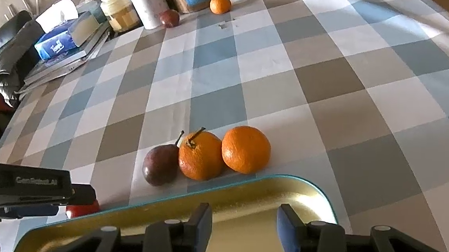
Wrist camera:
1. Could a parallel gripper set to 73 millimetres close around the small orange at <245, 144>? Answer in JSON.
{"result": true}
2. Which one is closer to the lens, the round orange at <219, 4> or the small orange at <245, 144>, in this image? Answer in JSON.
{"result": "small orange"}
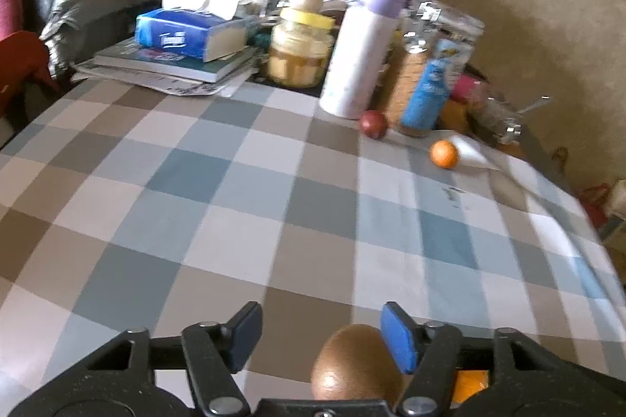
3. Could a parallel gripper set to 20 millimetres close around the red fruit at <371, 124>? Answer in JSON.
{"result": false}
